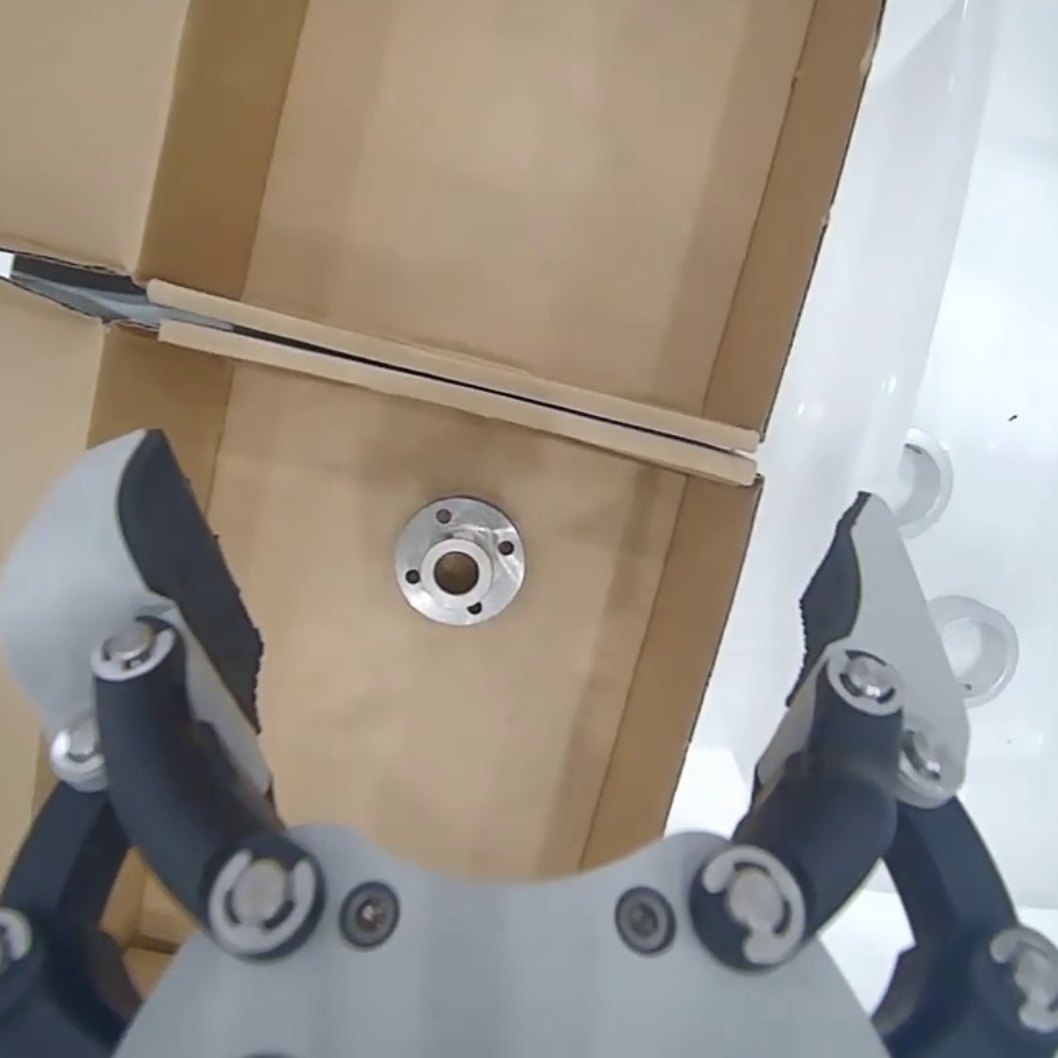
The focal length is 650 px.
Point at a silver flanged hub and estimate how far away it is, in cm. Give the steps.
Position in the image: (457, 551)
Edge pixels: (395, 560), (524, 560)
Size in pixels = 524 - 395 = 129 px
Actual size ≈ 5.5 cm
Distance = focal length * actual size / size in pixels = 650 * 5.5 / 129 = 27.7 cm
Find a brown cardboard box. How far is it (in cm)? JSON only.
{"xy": [283, 33], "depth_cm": 24.8}
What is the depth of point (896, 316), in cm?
27.5
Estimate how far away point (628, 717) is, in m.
0.285
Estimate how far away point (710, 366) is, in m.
0.274
